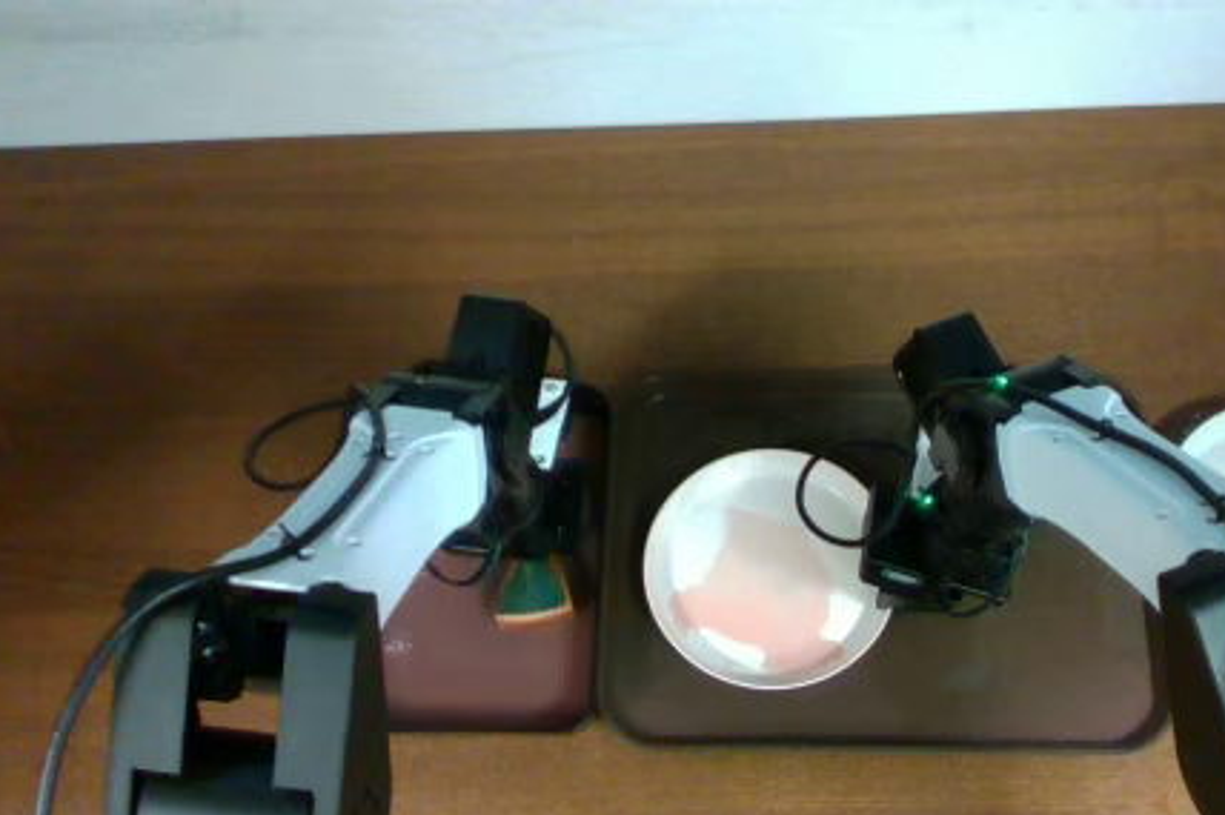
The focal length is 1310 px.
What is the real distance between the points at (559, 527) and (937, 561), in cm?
24.5
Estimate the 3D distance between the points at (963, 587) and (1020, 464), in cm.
18.9
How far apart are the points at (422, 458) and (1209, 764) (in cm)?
37.4
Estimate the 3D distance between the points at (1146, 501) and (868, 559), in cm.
28.2
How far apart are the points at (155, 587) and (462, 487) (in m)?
0.18
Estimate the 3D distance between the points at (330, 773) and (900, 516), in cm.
45.9
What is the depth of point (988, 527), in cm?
78.5
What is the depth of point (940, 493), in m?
0.81
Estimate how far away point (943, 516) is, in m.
0.81
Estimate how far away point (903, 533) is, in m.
0.85
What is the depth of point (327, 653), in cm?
48.3
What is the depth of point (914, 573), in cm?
83.7
